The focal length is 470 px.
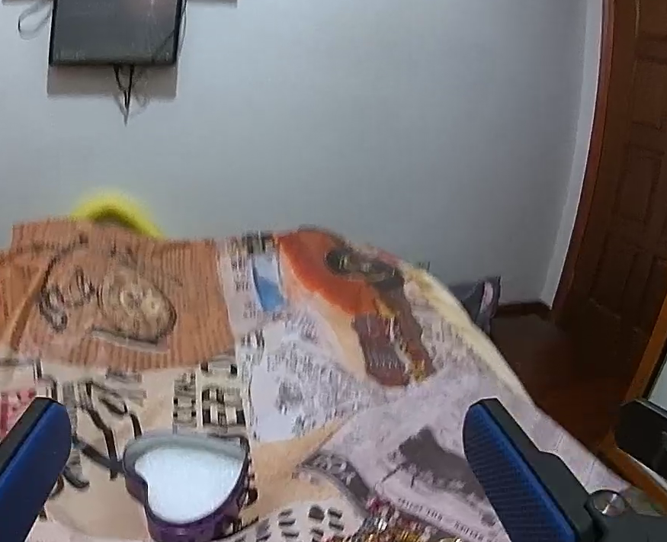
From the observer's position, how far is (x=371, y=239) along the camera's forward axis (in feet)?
5.994

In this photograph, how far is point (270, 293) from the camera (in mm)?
847

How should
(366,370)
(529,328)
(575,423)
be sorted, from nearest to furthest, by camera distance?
(366,370) < (575,423) < (529,328)

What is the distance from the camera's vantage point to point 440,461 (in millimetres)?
394

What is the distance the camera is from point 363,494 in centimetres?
33.1

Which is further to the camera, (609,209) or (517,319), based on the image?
(517,319)

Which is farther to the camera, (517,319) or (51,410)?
(517,319)

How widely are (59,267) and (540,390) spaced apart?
179.5cm

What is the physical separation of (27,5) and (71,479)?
4.727ft

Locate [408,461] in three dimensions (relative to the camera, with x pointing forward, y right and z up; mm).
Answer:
(384, 70, -166)

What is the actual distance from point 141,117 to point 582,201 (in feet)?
6.564

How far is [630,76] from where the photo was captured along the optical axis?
5.631ft

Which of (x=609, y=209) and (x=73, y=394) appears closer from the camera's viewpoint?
(x=73, y=394)

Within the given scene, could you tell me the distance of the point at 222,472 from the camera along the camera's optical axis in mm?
342

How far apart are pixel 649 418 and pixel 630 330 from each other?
209.2 cm

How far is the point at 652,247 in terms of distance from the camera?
5.560 ft

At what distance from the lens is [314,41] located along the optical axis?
1.460 metres

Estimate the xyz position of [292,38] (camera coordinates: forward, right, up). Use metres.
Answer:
(1.430, -0.118, 0.778)

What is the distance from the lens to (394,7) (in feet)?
4.977

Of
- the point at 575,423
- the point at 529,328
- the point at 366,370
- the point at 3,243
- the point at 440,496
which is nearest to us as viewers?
the point at 440,496

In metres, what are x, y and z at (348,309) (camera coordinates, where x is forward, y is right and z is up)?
(0.785, 0.026, -0.065)

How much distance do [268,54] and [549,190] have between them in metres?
1.500

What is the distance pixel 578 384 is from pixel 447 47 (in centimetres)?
150.2
